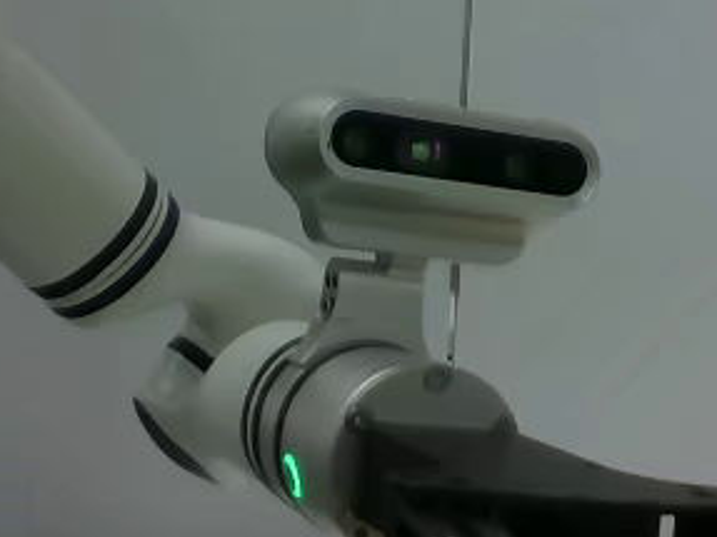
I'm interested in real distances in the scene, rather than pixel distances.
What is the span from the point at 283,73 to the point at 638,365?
250mm

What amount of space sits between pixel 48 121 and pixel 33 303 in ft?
1.101

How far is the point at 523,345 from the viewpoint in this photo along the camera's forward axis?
32.33 inches

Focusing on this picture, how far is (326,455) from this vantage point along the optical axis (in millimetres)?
448

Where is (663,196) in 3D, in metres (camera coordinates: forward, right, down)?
(0.809, 0.164, -0.039)

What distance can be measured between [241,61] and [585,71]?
18.2cm

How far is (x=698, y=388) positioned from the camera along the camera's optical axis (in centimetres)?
83.0

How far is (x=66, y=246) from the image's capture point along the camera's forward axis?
1.643 ft

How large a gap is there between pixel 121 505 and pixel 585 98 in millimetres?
333

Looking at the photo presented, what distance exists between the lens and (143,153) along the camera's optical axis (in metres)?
0.791

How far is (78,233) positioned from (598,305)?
38.9 cm

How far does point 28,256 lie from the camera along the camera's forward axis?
1.646 feet

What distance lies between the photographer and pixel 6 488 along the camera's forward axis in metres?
0.824

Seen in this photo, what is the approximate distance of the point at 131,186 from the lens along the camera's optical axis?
1.680ft

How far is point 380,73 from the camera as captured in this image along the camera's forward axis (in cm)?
78.9

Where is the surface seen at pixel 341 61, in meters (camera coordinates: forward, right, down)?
(0.787, -0.009, -0.109)

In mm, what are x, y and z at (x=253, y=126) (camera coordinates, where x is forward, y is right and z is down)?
(792, -55, -75)

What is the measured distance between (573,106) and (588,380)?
15.1 cm
